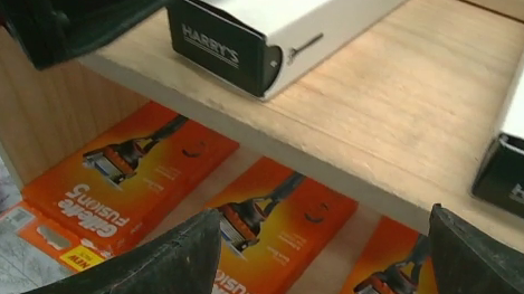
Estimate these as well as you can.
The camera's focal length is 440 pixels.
Question: Would pushing the orange pack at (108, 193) toward the gripper mean moving it rightward in the camera's view?
Answer: yes

Question: After mirroring the image left-to-right, is the orange pack on the right or left side?
Answer: right

